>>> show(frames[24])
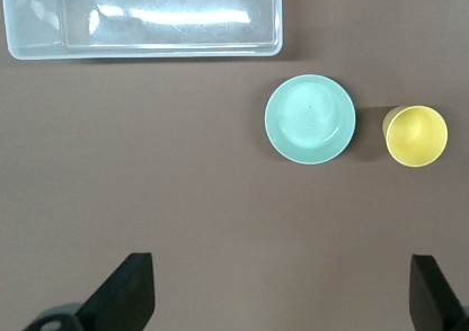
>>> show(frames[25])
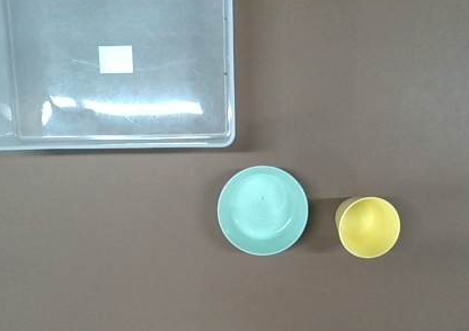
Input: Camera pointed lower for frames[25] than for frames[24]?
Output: No
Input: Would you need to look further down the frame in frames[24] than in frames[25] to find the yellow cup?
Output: No
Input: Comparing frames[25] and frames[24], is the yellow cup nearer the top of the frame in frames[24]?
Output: Yes
